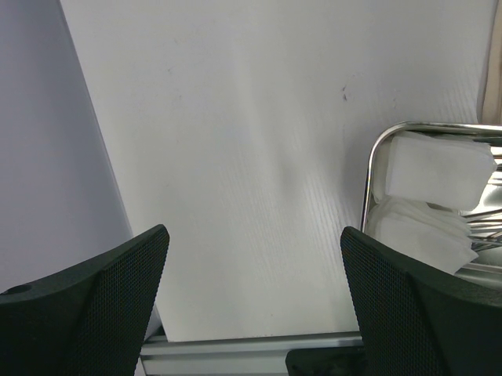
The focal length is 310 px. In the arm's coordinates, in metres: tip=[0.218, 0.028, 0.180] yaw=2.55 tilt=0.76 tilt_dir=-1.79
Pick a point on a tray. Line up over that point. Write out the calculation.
Tray: pixel (478, 272)
Going straight down, the gripper lands at: (311, 184)
Offset right in the image ≈ 0.151 m
Offset up in the image ≈ -0.070 m
Image right, in the arm's axes = (cos(yaw), sin(yaw)) = (cos(2.55), sin(2.55)) = (-0.830, 0.558)
Image up, in the arm's axes = (-sin(yaw), cos(yaw)) = (-0.558, -0.830)
Move = offset right × image right + offset up × image up = 0.151 × (-0.830, 0.558) + (-0.070) × (-0.558, -0.830) = (-0.086, 0.142) m
Target = tip + move = (0.218, 0.028) + (-0.086, 0.142) = (0.132, 0.170) m
Length of the move = √((-0.086)² + 0.142²) = 0.166 m
Lined up before the move (within 0.02 m)? 0.166 ≥ 0.02, so no
